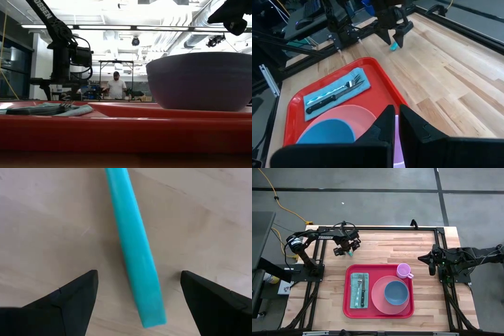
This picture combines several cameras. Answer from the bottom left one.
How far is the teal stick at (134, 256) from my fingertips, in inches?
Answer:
Around 1 inch, I'd say.
